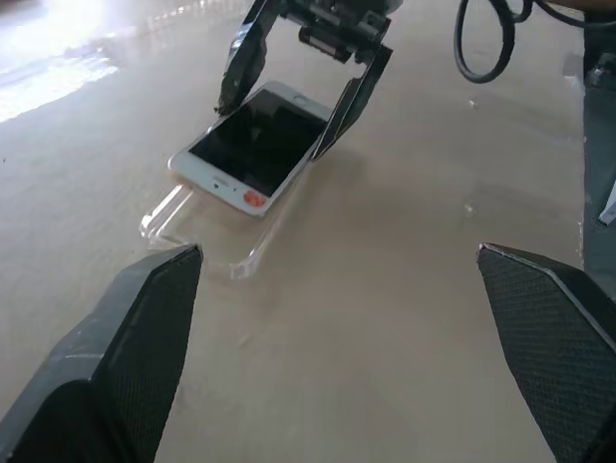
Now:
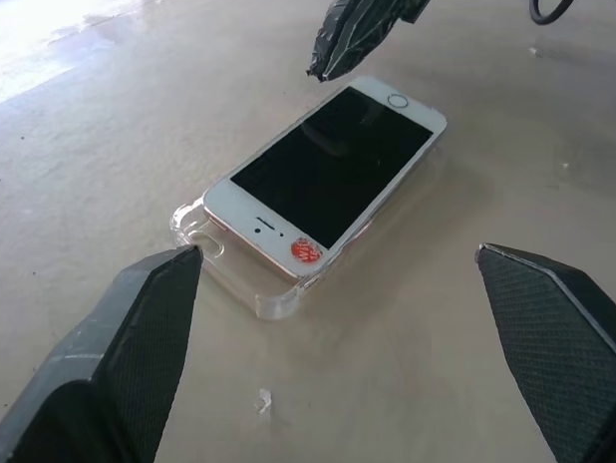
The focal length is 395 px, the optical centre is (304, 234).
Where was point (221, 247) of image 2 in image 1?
hidden
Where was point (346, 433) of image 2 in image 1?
[237, 418]
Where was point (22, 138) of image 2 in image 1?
[3, 161]
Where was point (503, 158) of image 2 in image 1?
[422, 197]
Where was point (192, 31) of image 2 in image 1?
[168, 68]
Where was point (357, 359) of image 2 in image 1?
[258, 361]
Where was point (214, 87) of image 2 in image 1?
[180, 121]
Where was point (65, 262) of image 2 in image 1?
[28, 270]
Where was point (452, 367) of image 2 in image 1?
[335, 372]
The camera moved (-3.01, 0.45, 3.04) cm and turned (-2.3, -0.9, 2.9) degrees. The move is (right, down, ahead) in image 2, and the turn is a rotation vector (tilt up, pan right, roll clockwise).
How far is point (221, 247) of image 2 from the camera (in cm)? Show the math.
Match in image 1: hidden, so can't triangulate
Depth by eye ≈ 14.9 cm
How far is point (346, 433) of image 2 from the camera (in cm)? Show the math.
Match in image 1: (237, 418)
Lens distortion: small
Corrected for the turn = (237, 418) rotated by (2.3, 0.9, -2.9) degrees = (253, 402)
Disparity in x = 253 - 346 = -93 px
Pixels from centre = 253 - 304 = -51 px
Depth = (focal length * move right - pixels from centre * move ahead) / disparity = (395 * (-3.01) - (-51) * 3.04) / (-93) = (-1188.95 - (-155.04)) / (-93) = -1033.91 / (-93) = 11.1 cm
